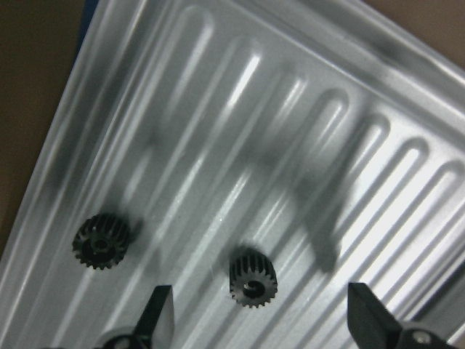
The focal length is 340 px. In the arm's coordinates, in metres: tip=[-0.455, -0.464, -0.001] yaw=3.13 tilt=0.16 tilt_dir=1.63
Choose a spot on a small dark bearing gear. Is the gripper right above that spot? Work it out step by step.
Small dark bearing gear: pixel (100, 241)
Going straight down, the gripper lands at: (258, 296)
Error right in the image ~ -0.068 m
Error up in the image ~ 0.033 m
Image right, in the arm's axes = (cos(yaw), sin(yaw)) = (cos(3.13), sin(3.13)) = (-1.000, 0.012)
Image up, in the arm's axes = (-sin(yaw), cos(yaw)) = (-0.012, -1.000)
Move = error right * image right + error up * image up = -0.068 * (-1.000, 0.012) + 0.033 * (-0.012, -1.000) = (0.068, -0.034) m
Goal = tip + move = (-0.455, -0.464) + (0.068, -0.034) = (-0.387, -0.498) m
Length of the move = sqrt(0.068**2 + (-0.034)**2) = 0.076 m
Lined up (within 0.02 m)? 0.076 >= 0.02, so no
